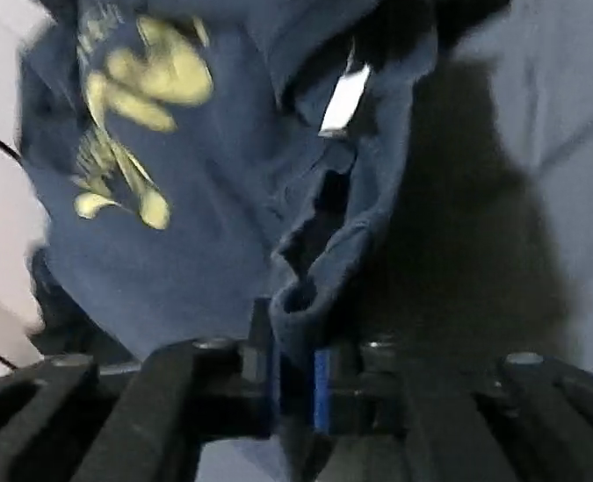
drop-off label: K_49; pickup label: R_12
What's the camera depth reading for the spot at (503, 264)? -> 236 millimeters
Tell me the distance between the camera and the spot at (170, 103). -> 335 millimeters
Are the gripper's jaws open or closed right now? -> Closed on the fabric
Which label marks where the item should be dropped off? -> K_49
Judge whether the navy shirt at (164, 114) lies more than 200 millimeters away from the camera. -> yes
Where along the depth axis is the spot at (427, 196), counting from the camera? -> 299 millimeters
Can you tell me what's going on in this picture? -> A black gripper is pinching a dark blue garment with a yellow print and a white tag, holding it up near a pale surface.
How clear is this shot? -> It's rather blurry and grainy, with dim lighting and deep shadows.
